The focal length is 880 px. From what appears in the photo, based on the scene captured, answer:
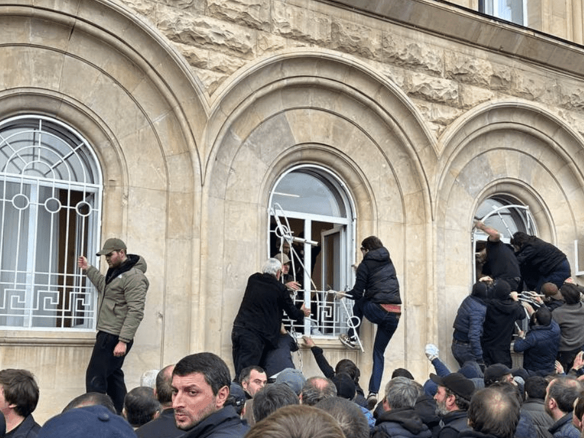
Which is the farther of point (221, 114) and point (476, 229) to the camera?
point (476, 229)

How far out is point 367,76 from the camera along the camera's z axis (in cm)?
1152

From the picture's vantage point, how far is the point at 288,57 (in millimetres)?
10806

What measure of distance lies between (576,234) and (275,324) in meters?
6.06

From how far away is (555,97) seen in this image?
13519mm

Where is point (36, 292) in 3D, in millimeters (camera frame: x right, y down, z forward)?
(-2705, 772, 9249)

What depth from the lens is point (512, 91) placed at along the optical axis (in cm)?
1304

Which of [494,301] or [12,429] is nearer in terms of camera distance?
[12,429]

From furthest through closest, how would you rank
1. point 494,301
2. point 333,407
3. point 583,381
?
point 494,301
point 583,381
point 333,407

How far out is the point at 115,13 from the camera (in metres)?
9.66

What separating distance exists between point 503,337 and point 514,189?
9.56 feet

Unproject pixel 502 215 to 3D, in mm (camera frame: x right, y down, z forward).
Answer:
(3148, -53, 13242)

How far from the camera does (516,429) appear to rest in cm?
506

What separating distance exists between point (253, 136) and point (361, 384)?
3.38 m

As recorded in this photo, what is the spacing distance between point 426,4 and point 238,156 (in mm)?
3503

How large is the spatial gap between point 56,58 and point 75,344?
3.07 metres

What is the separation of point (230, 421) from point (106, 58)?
6.70 metres

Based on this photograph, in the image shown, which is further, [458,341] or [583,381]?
[458,341]

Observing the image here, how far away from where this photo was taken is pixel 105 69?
9762 mm

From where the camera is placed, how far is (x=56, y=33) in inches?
373

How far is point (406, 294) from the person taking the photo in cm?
1153

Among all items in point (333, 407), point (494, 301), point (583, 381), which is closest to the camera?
point (333, 407)

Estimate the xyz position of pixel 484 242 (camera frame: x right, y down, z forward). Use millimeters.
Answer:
(2782, 343, 12805)
